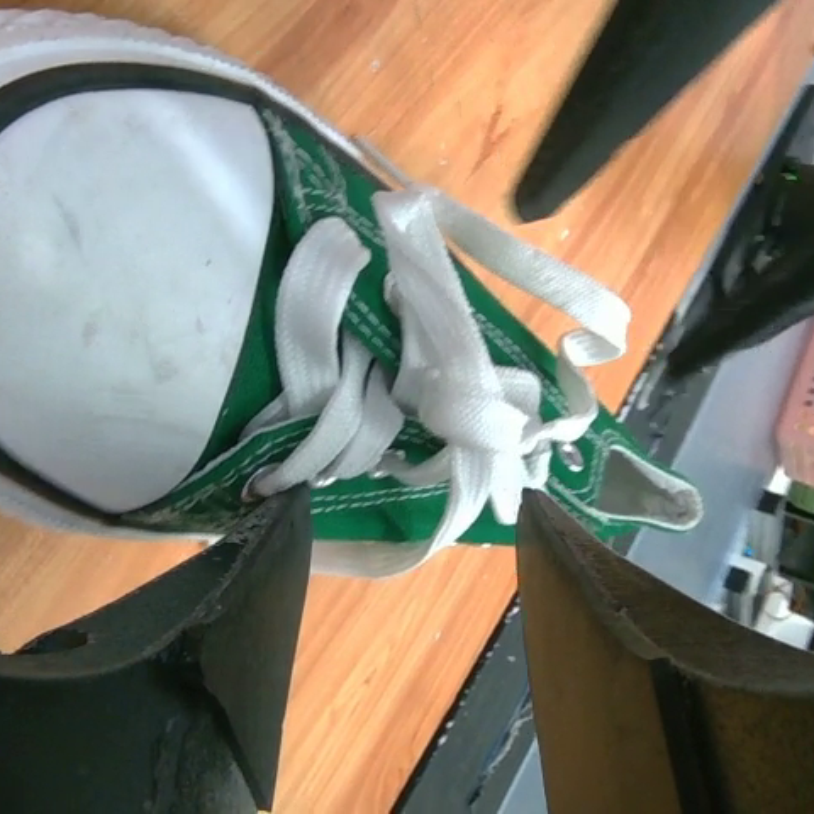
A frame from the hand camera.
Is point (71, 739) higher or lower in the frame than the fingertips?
lower
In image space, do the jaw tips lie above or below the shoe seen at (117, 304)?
below
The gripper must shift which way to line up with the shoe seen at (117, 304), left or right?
left
